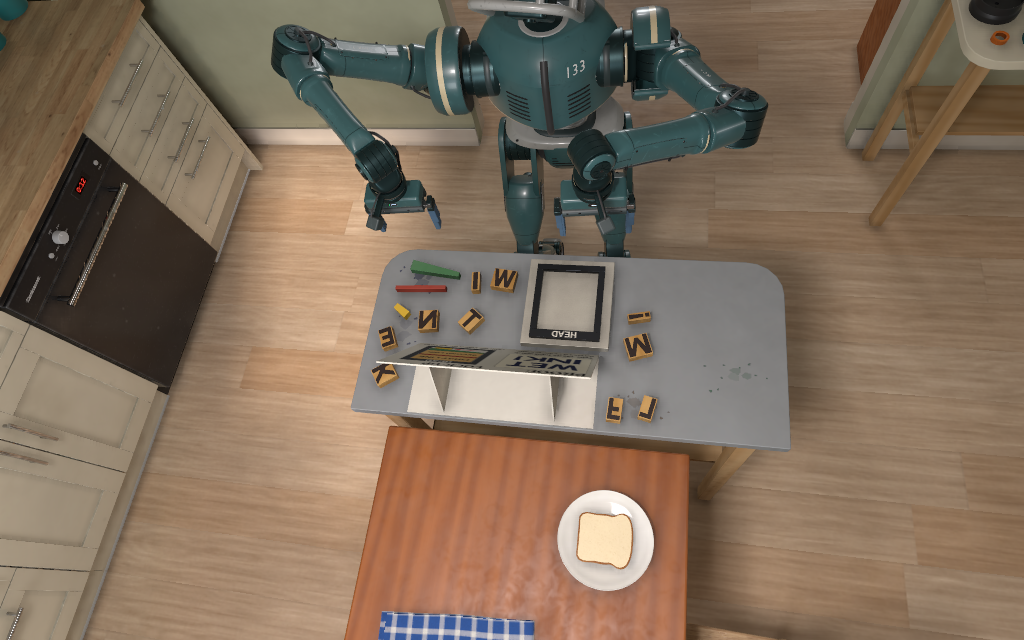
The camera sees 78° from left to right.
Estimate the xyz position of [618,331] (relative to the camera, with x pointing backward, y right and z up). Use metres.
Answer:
(-1.434, 0.243, -0.026)

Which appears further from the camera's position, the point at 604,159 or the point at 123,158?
the point at 123,158

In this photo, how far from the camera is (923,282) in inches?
88.01

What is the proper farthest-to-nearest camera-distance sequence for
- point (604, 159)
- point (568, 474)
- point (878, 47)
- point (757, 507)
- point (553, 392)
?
point (878, 47)
point (757, 507)
point (568, 474)
point (553, 392)
point (604, 159)

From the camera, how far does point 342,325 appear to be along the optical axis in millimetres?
2520

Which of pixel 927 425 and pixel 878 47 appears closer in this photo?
pixel 927 425

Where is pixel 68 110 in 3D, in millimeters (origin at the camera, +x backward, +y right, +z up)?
(-1920, -1353, 639)

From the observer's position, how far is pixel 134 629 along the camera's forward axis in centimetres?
215.3

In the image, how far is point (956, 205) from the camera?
91.97 inches

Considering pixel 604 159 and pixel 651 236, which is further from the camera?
pixel 651 236

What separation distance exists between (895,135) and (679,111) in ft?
2.707

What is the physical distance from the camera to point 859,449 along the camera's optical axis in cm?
204.1

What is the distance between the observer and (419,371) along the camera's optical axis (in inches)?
57.63

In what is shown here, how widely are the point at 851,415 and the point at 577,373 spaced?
136.2cm

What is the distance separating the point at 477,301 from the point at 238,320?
1509 millimetres

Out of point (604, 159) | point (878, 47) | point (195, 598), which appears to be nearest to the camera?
point (604, 159)

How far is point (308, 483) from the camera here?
227.3cm

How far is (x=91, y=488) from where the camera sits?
2.097 m

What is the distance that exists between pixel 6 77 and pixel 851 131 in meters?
2.983

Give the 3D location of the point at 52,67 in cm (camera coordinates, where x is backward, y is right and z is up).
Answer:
(-201.6, -147.2, 80.9)

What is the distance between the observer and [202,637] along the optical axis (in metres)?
2.109

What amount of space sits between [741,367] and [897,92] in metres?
1.457

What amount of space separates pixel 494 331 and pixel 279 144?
2.016 meters
